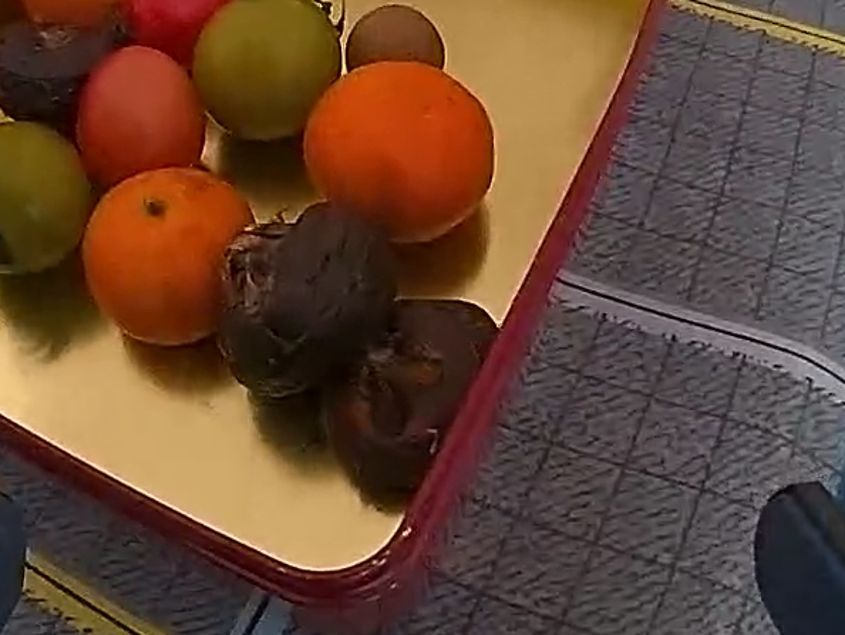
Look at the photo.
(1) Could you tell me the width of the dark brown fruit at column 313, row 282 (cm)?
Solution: 3.4 cm
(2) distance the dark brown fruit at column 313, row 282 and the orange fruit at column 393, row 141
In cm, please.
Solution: 3.9 cm
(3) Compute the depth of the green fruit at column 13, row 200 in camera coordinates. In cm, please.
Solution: 17.4 cm
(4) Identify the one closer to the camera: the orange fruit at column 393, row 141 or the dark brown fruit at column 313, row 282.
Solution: the dark brown fruit
